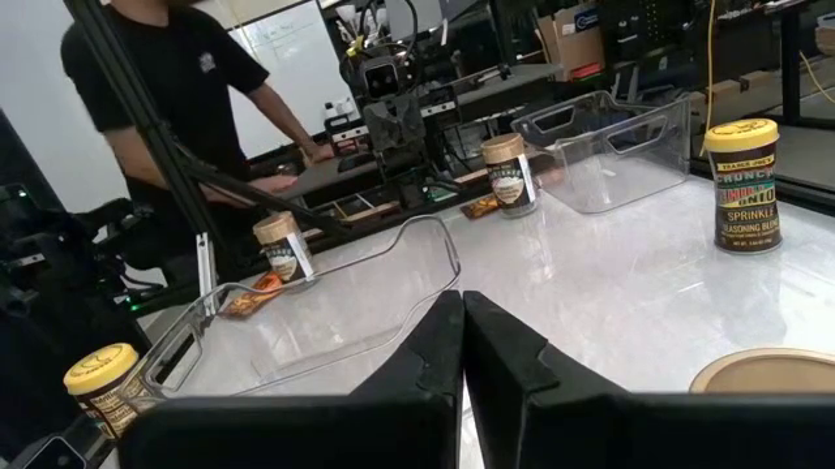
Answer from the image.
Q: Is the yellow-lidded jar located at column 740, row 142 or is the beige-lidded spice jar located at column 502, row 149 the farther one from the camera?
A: the beige-lidded spice jar
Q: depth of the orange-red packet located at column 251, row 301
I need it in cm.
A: about 65.8 centimeters
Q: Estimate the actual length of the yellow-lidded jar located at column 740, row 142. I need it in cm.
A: about 11.3 centimeters
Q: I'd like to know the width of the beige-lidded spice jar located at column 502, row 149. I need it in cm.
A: about 5.6 centimeters
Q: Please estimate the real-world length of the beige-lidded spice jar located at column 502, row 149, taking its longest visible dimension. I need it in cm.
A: about 11.7 centimeters
